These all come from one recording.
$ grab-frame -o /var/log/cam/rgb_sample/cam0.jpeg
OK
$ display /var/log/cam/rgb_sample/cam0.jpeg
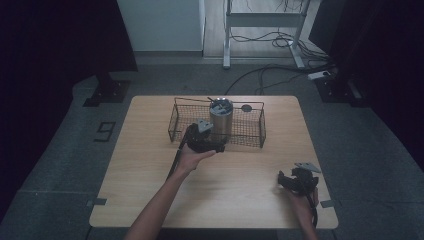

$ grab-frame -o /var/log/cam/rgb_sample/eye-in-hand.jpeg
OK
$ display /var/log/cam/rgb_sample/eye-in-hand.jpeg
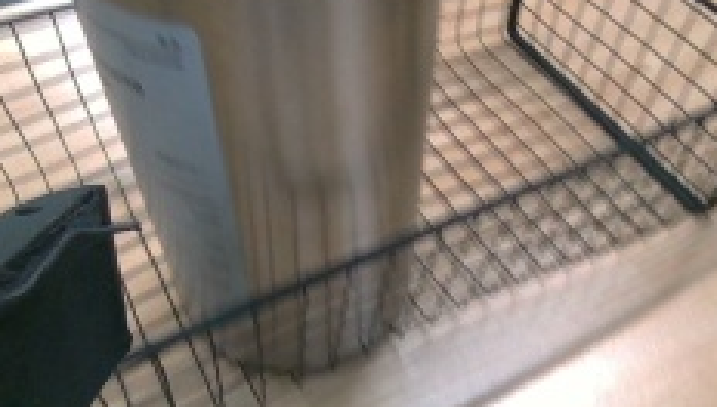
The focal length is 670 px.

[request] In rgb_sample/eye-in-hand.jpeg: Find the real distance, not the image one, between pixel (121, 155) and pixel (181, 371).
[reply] about 11.1 cm
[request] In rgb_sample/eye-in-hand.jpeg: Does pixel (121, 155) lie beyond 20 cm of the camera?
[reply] yes
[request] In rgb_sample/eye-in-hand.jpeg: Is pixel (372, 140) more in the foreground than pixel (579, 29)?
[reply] yes
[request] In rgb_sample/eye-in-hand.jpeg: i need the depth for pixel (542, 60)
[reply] about 34.0 cm
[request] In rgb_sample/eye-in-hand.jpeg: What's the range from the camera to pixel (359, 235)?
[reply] about 18.5 cm
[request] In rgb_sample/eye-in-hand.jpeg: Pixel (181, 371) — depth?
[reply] about 22.9 cm
